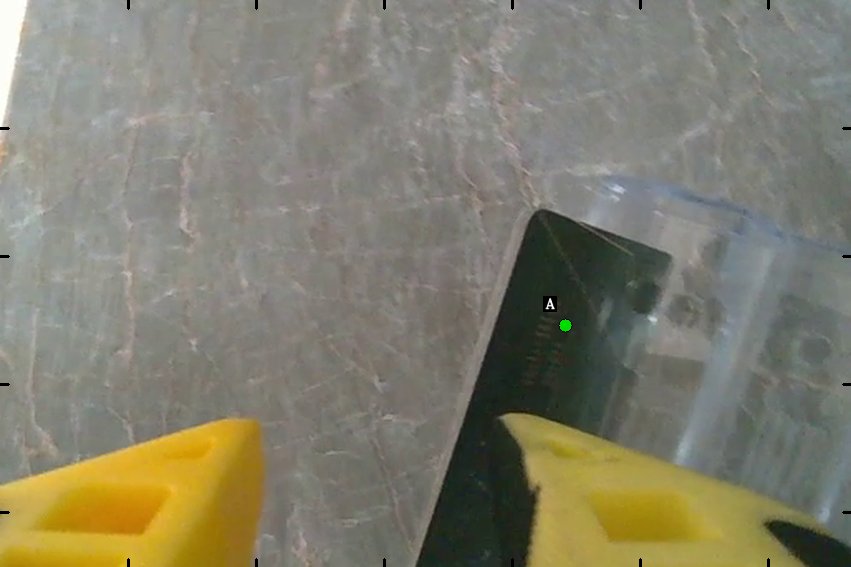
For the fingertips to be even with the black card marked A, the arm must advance 0.022 m.
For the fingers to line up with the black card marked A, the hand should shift 0.034 m to the right.
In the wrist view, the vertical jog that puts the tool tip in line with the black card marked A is 0.006 m up.
